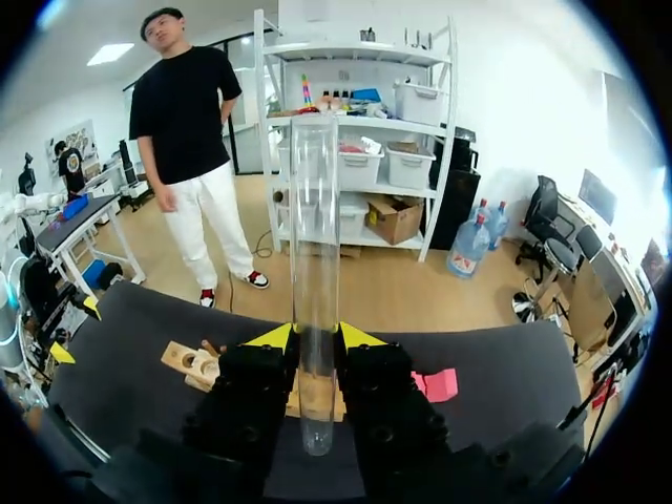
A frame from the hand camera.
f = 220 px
The actual distance between point column 448, row 134 and the rack seen at column 191, row 362 is close to 1.459m.
The depth of the rack seen at column 191, row 362 is 0.217m.
distance from point column 265, row 129 to point column 357, row 204 is roughly 0.794m
Looking through the camera, point column 179, row 233 is about 0.975m away.
